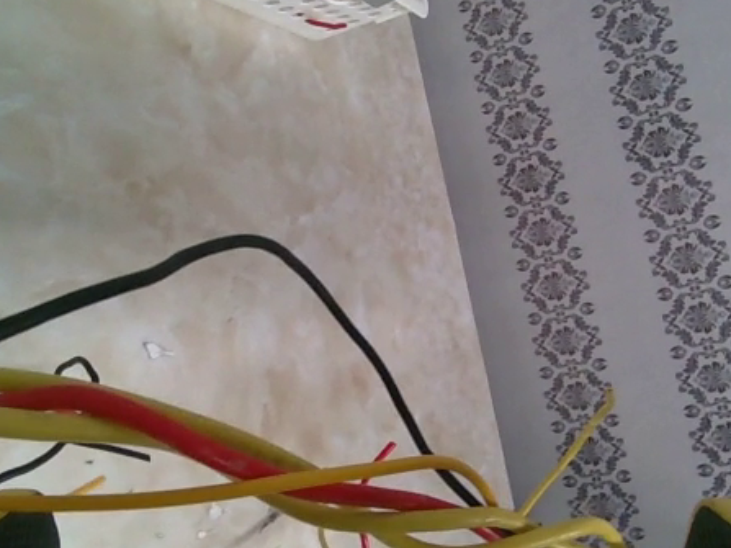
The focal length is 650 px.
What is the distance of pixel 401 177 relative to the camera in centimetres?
54.9

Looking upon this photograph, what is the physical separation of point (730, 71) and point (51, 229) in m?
0.63

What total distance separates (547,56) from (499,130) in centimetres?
9.0

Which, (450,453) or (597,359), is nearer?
(450,453)

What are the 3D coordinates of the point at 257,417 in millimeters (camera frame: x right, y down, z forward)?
(-51, 68, 304)

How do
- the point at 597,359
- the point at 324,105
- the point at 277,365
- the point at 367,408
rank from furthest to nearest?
the point at 597,359 → the point at 324,105 → the point at 367,408 → the point at 277,365

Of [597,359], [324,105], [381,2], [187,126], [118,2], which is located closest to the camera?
[118,2]

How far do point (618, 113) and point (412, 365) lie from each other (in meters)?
0.37

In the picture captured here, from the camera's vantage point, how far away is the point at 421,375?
49.2cm

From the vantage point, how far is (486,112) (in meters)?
0.72

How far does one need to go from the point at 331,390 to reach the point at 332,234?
0.10 m

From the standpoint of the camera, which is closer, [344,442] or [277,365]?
[277,365]

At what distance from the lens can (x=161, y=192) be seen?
0.28 meters

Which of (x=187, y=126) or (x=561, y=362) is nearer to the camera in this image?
(x=187, y=126)

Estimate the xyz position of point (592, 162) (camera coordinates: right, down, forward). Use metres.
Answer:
(0.236, -0.115, 0.671)

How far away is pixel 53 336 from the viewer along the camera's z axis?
0.708 ft

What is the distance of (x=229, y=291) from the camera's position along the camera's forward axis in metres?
0.31

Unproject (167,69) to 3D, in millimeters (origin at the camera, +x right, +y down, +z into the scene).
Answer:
(-92, -95, 301)

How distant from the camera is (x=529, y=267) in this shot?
70.0cm

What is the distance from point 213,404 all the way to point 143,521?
0.198 feet

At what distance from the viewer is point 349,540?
35.1 centimetres

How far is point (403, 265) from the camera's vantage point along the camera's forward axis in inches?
20.06

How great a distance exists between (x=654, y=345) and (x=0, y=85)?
24.15 inches
